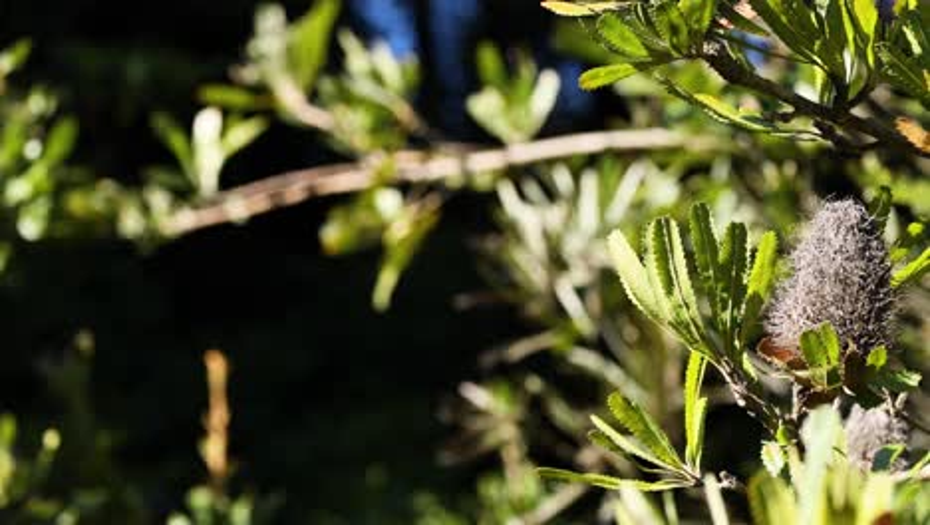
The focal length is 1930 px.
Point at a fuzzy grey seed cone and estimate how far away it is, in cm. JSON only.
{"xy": [835, 281], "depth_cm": 117.6}
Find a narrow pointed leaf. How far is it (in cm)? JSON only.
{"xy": [694, 408], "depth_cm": 119.7}
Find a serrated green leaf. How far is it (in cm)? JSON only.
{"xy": [611, 480], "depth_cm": 118.9}
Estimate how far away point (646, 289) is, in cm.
120.3
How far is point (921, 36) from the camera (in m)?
1.194
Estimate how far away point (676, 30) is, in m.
1.184
